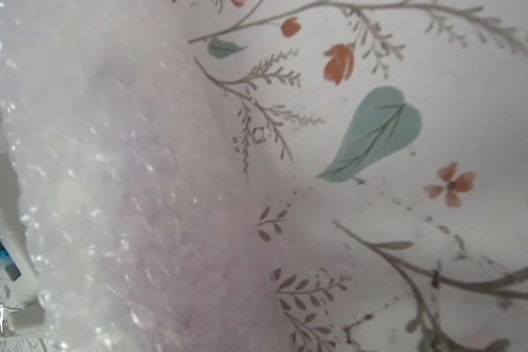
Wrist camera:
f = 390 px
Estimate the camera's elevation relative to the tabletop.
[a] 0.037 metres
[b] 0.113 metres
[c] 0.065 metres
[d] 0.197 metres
b
